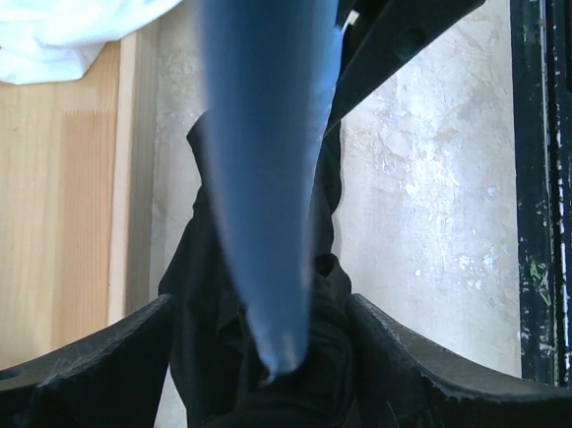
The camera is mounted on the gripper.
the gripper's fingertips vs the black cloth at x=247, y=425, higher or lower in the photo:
higher
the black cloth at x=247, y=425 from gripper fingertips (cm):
4.3
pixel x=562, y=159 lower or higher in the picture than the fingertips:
higher
